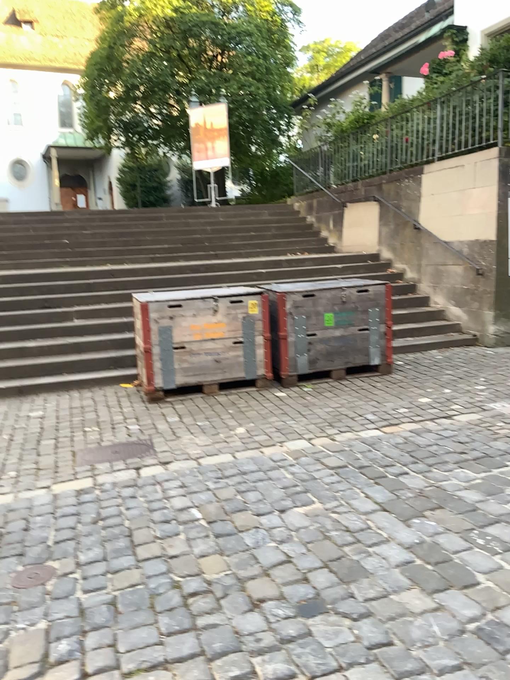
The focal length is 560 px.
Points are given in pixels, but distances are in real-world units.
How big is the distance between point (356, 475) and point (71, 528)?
62.0 inches

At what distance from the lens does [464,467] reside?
3305 mm

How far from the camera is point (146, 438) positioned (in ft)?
13.4

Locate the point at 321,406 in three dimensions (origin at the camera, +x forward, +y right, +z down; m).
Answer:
(4.74, 0.57, 0.62)

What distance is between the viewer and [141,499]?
3.11 metres

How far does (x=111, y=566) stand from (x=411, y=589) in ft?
4.14

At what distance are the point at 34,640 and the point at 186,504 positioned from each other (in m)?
1.10

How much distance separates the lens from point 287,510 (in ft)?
9.55

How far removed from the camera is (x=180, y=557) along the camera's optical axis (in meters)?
2.49

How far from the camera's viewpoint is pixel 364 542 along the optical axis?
8.36 feet

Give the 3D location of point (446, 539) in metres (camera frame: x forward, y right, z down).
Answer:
(2.51, 0.85, 0.92)

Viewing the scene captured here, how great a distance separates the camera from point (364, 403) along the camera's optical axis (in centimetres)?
475

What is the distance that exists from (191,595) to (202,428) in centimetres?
210

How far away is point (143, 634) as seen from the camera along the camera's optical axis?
201 centimetres

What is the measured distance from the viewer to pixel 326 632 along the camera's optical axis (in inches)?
76.9

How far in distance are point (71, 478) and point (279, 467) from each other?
50.1 inches

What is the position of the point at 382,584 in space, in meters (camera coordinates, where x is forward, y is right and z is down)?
(2.21, 0.50, 0.99)
